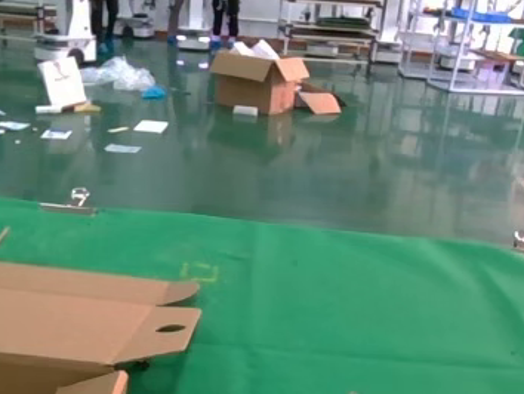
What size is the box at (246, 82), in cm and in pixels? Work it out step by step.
Actual span: about 55.3 cm
Opposite edges: (217, 80), (295, 87)
Apparent span = sqrt((295 - 217)^2 + (87 - 80)^2) = 78 px
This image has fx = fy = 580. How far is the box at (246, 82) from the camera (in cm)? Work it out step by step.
Depth = focal length * actual span / apparent span = 580 * 55.3 / 78 = 411.2 cm
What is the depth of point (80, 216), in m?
0.737
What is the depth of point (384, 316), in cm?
57.1
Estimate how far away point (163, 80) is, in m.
4.651
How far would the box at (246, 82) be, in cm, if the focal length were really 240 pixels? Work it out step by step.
Depth = focal length * actual span / apparent span = 240 * 55.3 / 78 = 170.2 cm
